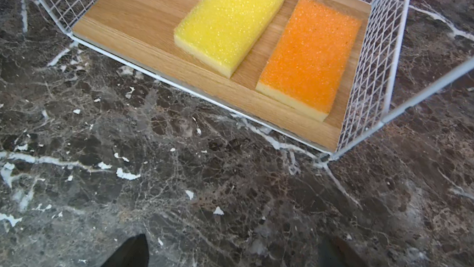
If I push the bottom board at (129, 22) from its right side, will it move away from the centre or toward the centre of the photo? away from the centre
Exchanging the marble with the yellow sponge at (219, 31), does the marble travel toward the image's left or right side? right
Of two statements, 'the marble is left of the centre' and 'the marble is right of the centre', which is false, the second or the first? the second
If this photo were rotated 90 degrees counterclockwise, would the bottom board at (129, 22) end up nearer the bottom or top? bottom
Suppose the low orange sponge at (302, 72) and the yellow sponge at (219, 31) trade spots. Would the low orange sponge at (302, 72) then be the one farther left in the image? yes
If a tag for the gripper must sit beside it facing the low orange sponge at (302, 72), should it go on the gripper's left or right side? right
